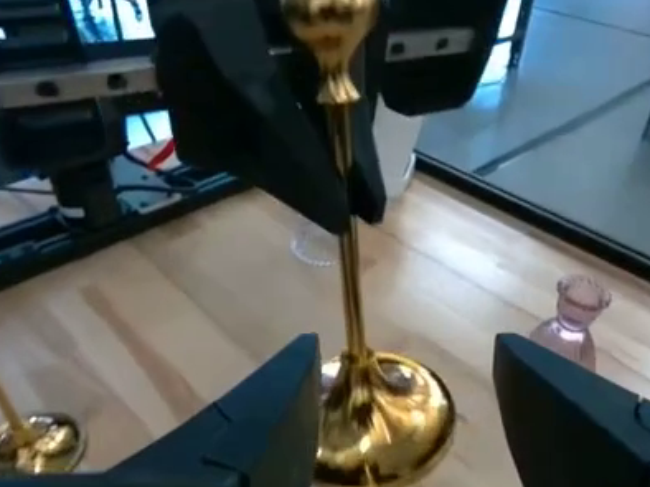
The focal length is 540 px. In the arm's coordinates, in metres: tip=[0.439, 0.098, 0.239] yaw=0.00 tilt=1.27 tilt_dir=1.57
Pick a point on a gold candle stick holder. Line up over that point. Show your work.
Gold candle stick holder: at (383, 436)
Going straight down, the gripper lands at: (409, 484)
Gap right in the image ~ -0.006 m
Gap up in the image ~ 0.011 m
Image right, in the arm's axes = (cos(yaw), sin(yaw)) = (cos(0.00), sin(0.00)) = (1.000, 0.000)
Image up, in the arm's axes = (-sin(yaw), cos(yaw)) = (0.000, 1.000)
Move = gap right * image right + gap up * image up = -0.006 * (1.000, 0.000) + 0.011 * (0.000, 1.000) = (-0.006, 0.011) m
Goal = tip + move = (0.439, 0.098) + (-0.006, 0.011) = (0.433, 0.109) m
Distance to move = sqrt((-0.006)**2 + 0.011**2) = 0.013 m
Already lined up (within 0.02 m)? 0.013 < 0.02, so yes
